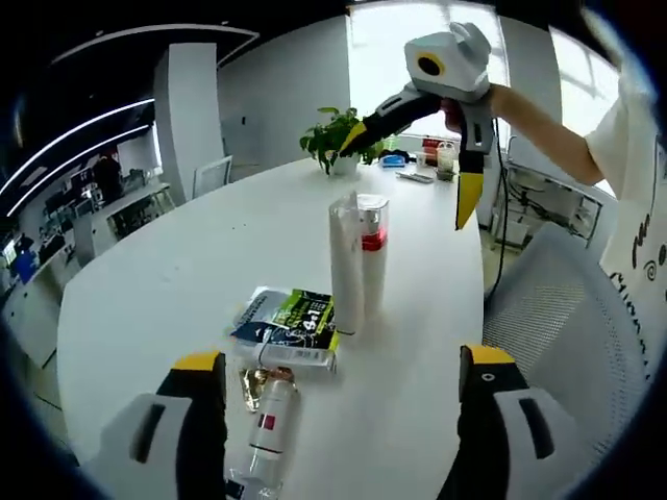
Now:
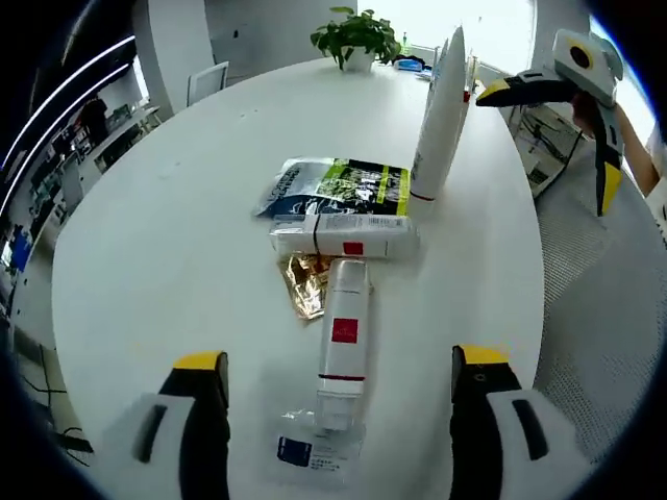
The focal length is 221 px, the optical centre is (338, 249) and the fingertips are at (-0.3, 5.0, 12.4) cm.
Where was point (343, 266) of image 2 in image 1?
[276, 382]
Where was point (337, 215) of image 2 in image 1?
[276, 345]
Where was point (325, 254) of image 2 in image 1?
[270, 371]
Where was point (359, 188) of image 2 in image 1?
[304, 319]
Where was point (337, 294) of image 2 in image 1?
[266, 400]
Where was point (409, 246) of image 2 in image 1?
[323, 373]
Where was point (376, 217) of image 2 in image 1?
[302, 350]
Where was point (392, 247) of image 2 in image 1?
[312, 373]
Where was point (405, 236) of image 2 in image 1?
[320, 366]
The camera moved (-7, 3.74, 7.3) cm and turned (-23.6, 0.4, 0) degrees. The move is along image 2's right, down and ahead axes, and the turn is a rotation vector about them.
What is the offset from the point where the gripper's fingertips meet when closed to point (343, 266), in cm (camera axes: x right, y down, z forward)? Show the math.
In image 1: (276, 382)
Lens distortion: too large to triangulate
Depth ~ 15.1 cm
Right of the camera = (x - centre x) * depth / focal length = (343 - 338) * 15.1 / 221 = 0.3 cm
Down from the camera = (y - centre y) * depth / focal length = (266 - 249) * 15.1 / 221 = 1.2 cm
From the fingertips = (right, down, depth) - fingertips = (0.3, 1.2, 15.1) - (-0.3, 5.0, 12.4) = (0.6, -3.8, 2.7) cm
Would closing now pinch that exact spot? no
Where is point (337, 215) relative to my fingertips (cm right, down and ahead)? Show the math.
In image 1: (276, 345)
Lens distortion: too large to triangulate
Depth ~ 17.7 cm
Right of the camera = (x - centre x) * depth / focal length = (337 - 338) * 17.7 / 221 = -0.1 cm
Down from the camera = (y - centre y) * depth / focal length = (215 - 249) * 17.7 / 221 = -2.7 cm
From the fingertips = (right, down, depth) - fingertips = (-0.1, -2.7, 17.7) - (-0.3, 5.0, 12.4) = (0.2, -7.7, 5.3) cm
Would closing now pinch that exact spot? no
